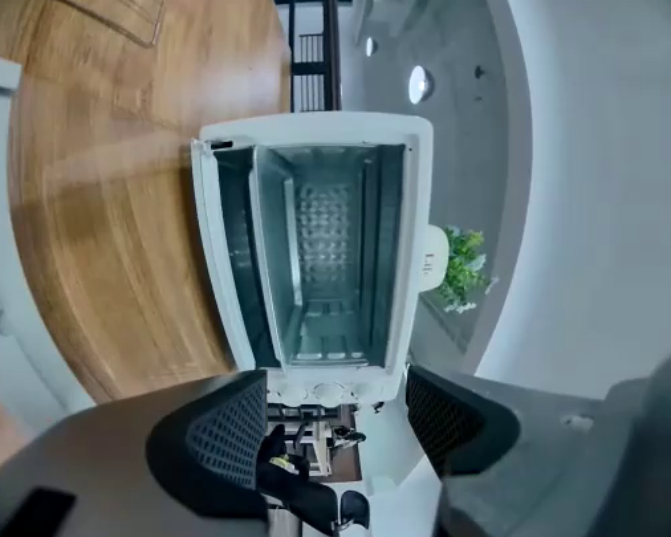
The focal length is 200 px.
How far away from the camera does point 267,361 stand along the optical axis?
304mm

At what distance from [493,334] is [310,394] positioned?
1.78m

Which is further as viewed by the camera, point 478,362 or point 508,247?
point 478,362

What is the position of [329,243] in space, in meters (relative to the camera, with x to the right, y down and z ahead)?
(-0.015, -0.061, 0.479)

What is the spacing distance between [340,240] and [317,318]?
191 mm

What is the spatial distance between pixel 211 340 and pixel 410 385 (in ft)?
0.85

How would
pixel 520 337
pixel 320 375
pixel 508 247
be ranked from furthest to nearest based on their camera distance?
pixel 520 337 → pixel 508 247 → pixel 320 375

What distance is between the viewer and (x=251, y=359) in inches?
11.22

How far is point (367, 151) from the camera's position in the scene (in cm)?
23.0

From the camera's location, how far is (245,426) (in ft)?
0.21

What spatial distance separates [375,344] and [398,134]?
0.31 m

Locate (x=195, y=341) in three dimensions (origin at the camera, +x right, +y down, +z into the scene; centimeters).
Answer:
(-16.8, 8.7, 20.6)

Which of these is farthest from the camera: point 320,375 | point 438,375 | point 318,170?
point 318,170

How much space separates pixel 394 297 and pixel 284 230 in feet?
0.76

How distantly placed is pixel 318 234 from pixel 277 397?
1.161ft

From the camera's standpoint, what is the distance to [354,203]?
17.46 inches

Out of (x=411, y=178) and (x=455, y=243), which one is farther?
(x=455, y=243)

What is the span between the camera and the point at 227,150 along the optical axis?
7.50 inches

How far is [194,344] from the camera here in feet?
0.67

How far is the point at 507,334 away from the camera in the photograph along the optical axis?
1.41 metres

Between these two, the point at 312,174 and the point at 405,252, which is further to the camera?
the point at 312,174

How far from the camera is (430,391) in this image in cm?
6.6

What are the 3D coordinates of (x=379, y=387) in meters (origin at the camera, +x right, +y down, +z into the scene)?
(0.074, 0.202, 0.304)
